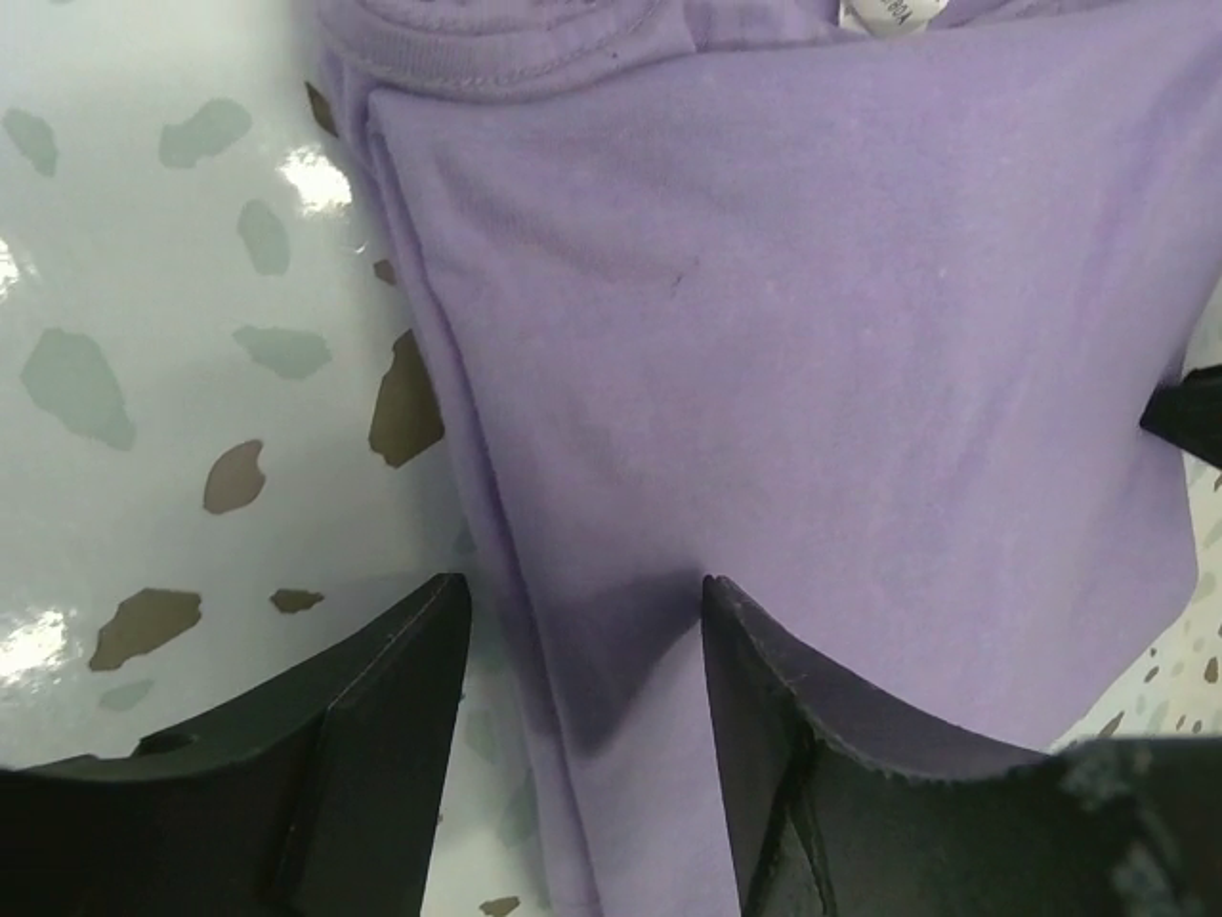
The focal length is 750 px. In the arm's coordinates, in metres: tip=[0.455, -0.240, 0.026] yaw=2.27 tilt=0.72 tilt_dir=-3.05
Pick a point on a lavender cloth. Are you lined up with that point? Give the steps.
Lavender cloth: pixel (816, 323)
Going straight down, the gripper lands at: (582, 587)
Error right in the image ≈ 0.047 m
Error up in the image ≈ 0.052 m
Image right, in the arm's axes = (cos(yaw), sin(yaw)) = (cos(2.27), sin(2.27)) = (-0.644, 0.765)
Image up, in the arm's axes = (-sin(yaw), cos(yaw)) = (-0.765, -0.644)
Move = error right × image right + error up × image up = 0.047 × (-0.644, 0.765) + 0.052 × (-0.765, -0.644) = (-0.070, 0.002) m
New position = tip + move = (0.455, -0.240) + (-0.070, 0.002) = (0.385, -0.238) m
Length of the move = √((-0.070)² + 0.002²) = 0.070 m
Lined up (within 0.02 m)? 0.070 ≥ 0.02, so no
